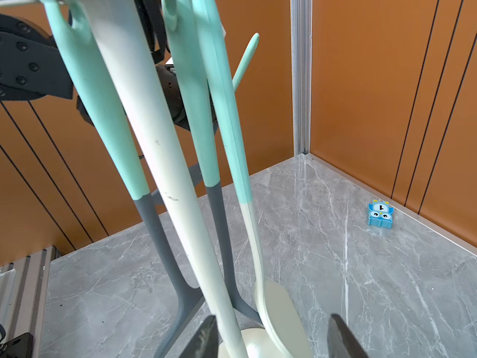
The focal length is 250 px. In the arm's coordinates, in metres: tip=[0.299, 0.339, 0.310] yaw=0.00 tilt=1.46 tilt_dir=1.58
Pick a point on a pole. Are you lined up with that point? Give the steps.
Pole: pixel (173, 202)
Going straight down, the gripper lands: below the image
Offset right in the image ~ -0.057 m
Offset up in the image ~ 0.061 m
Image right, in the arm's axes = (cos(yaw), sin(yaw)) = (cos(0.00), sin(0.00)) = (1.000, 0.000)
Image up, in the arm's axes = (-sin(yaw), cos(yaw)) = (0.000, 1.000)
Move = offset right * image right + offset up * image up = -0.057 * (1.000, 0.000) + 0.061 * (0.000, 1.000) = (-0.057, 0.061) m
Target = tip + move = (0.299, 0.339) + (-0.057, 0.061) = (0.242, 0.400) m
Distance to move = sqrt((-0.057)**2 + 0.061**2) = 0.083 m
Lined up (within 0.02 m)? 0.083 >= 0.02, so no
